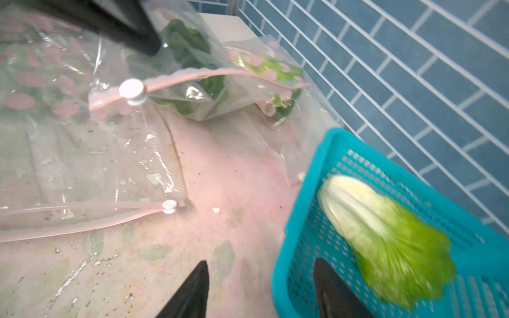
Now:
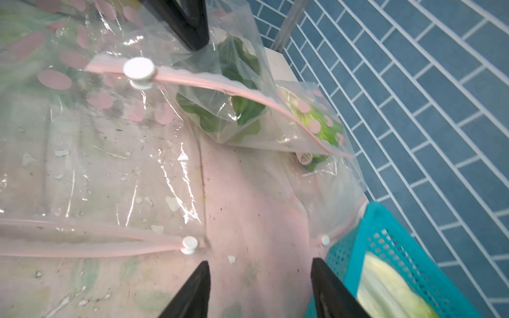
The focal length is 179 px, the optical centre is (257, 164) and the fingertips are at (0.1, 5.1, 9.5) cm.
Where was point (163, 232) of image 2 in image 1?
[150, 201]
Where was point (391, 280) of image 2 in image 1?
[359, 190]
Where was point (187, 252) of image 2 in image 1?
[169, 212]
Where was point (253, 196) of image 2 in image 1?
[228, 157]
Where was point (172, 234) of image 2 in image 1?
[158, 201]
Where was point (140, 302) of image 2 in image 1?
[143, 254]
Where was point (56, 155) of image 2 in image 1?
[42, 164]
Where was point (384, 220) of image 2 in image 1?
[346, 141]
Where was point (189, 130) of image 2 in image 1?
[156, 115]
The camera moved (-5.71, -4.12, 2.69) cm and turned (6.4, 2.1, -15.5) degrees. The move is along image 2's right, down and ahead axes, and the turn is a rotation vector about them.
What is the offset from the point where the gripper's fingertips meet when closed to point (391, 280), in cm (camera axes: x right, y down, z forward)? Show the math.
Match in image 1: (359, 190)
Lens distortion: small
Without the rotation = (359, 190) rotated by (-6.4, -2.1, 15.5) degrees = (340, 236)
Disparity in x = 340 - 391 = -51 px
Pixels from centre = 340 - 257 = 83 px
Depth = (focal length * move right - pixels from centre * move ahead) / disparity = (179 * (-5.71) - 83 * 2.69) / (-51) = (-1022.09 - 223.27) / (-51) = -1245.36 / (-51) = 24.4 cm
Right of the camera: about 18.5 cm
Down from the camera: about 14.8 cm
Offset = (right, down, depth) - fingertips = (18.5, 14.8, 24.4) - (0.1, 5.1, 9.5) = (18.4, 9.7, 14.9) cm
Between the fingers? no
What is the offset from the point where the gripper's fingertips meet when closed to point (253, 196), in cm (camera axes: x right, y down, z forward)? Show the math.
Match in image 1: (228, 157)
Lens distortion: small
Without the rotation = (228, 157) rotated by (-6.4, -2.1, 15.5) degrees = (222, 168)
Disparity in x = 222 - 253 = -31 px
Pixels from centre = 222 - 257 = -35 px
Depth = (focal length * move right - pixels from centre * move ahead) / disparity = (179 * (-5.71) - (-35) * 2.69) / (-31) = (-1022.09 - (-94.15)) / (-31) = -927.94 / (-31) = 29.9 cm
Right of the camera: about -0.6 cm
Down from the camera: about 4.9 cm
Offset = (right, down, depth) - fingertips = (-0.6, 4.9, 29.9) - (0.1, 5.1, 9.5) = (-0.7, -0.2, 20.4) cm
Between the fingers? no
